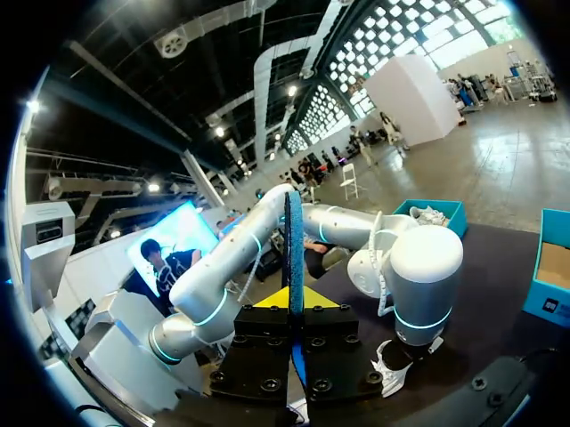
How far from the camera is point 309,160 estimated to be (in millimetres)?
7276

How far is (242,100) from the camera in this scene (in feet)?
17.490

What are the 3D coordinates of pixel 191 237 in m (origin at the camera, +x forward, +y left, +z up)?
(1.905, 1.213, -0.210)

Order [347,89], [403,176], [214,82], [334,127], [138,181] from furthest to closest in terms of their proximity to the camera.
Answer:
1. [334,127]
2. [347,89]
3. [138,181]
4. [214,82]
5. [403,176]

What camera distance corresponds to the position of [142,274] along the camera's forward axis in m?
1.416

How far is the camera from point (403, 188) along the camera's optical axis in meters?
3.148

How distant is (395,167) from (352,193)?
140.1 centimetres

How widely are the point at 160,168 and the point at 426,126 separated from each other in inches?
346.35

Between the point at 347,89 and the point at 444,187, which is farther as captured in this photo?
the point at 347,89

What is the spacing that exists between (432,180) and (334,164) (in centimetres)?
512.6

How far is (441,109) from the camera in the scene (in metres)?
3.542

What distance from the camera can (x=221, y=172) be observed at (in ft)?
23.800

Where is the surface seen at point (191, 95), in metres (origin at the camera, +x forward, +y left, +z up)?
(3.827, 2.991, 3.491)

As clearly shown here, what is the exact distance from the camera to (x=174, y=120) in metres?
4.189

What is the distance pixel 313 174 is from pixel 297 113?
3.027 metres

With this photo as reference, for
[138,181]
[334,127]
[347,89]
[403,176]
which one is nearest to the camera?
[403,176]

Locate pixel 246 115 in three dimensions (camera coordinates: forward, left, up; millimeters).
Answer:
(6376, 2019, 4078)

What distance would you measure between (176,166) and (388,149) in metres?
8.019

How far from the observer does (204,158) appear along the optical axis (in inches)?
266.12

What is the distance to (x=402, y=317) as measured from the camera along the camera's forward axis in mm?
203

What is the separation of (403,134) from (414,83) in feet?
6.217

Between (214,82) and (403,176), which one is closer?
(403,176)

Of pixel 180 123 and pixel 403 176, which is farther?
pixel 180 123
